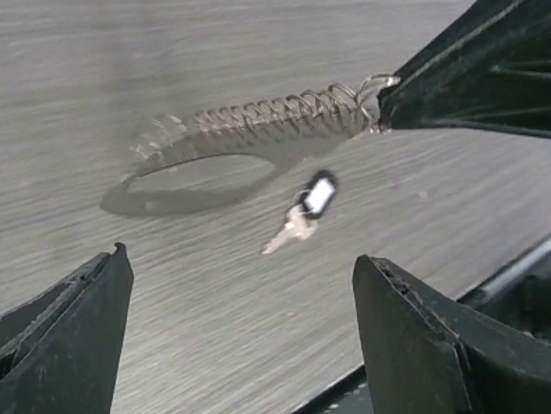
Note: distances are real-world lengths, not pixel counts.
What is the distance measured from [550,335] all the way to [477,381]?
0.51m

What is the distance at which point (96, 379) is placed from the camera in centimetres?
11.4

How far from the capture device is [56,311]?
9.8 cm

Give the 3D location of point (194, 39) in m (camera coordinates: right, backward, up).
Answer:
(-0.056, -0.375, 0.116)

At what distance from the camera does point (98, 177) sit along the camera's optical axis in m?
0.31

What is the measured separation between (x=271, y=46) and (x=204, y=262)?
0.18 m

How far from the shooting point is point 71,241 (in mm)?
291

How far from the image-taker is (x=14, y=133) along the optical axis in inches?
11.21

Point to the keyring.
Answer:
(255, 123)

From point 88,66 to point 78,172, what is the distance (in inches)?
2.64

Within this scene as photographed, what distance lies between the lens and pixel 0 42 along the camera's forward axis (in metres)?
0.29

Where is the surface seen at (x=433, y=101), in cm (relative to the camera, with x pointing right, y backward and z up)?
(5.1, -17.8, 3.4)

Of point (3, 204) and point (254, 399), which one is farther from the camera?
point (254, 399)

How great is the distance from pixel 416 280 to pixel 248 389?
0.24 metres

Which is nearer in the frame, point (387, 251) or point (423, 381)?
point (423, 381)

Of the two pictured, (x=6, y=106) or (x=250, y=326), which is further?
(x=250, y=326)

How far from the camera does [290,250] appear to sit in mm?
385

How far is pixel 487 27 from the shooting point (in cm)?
16.5
